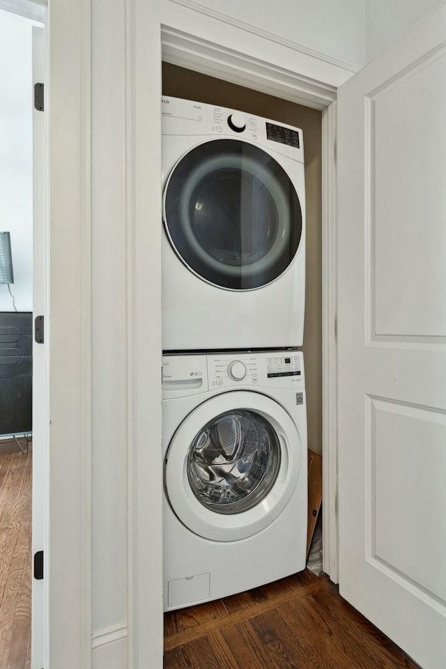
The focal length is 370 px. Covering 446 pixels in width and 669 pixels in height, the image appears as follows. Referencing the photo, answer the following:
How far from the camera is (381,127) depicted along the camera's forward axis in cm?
114

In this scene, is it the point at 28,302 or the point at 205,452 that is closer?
the point at 205,452

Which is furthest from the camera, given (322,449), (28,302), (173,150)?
(28,302)

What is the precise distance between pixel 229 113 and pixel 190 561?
1531 millimetres

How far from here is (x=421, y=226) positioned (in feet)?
3.37

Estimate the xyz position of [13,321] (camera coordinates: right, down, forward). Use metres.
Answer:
(-1.76, -0.11, 3.08)

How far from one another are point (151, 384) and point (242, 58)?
1069 millimetres

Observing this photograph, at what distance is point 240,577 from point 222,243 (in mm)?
1176

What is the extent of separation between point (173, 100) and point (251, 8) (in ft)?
1.23

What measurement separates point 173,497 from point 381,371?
77 centimetres

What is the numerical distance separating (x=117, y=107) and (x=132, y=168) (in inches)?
6.6

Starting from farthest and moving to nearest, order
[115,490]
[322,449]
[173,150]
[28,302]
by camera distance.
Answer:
1. [28,302]
2. [322,449]
3. [173,150]
4. [115,490]

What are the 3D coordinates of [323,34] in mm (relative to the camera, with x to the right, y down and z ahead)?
(355, -1064, 1301)

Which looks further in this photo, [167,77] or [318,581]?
[167,77]

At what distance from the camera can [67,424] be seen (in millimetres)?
947

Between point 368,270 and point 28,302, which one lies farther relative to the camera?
point 28,302

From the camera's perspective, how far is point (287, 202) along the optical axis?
1381 mm

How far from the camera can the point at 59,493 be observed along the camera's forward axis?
3.07 ft

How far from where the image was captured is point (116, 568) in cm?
100

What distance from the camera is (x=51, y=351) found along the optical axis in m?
0.93

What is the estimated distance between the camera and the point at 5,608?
1.28m

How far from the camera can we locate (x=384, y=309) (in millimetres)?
1140

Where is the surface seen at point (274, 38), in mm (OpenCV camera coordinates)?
(171, -972, 1205)
